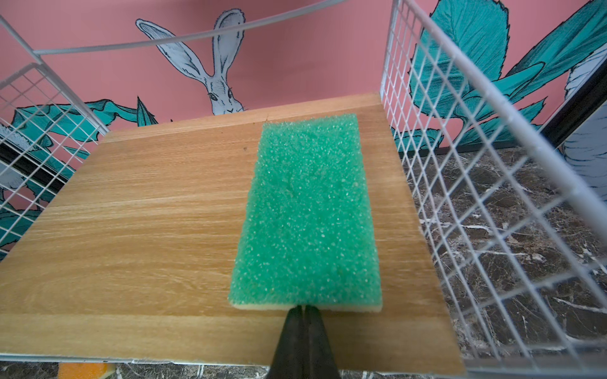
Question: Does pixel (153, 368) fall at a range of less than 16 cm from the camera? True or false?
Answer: false

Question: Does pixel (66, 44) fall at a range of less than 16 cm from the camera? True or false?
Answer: false

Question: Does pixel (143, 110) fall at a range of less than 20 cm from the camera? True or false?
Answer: false

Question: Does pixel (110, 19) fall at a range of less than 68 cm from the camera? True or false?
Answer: true

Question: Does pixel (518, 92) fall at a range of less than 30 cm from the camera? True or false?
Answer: false

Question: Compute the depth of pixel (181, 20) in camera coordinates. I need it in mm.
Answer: Estimated at 326 mm.

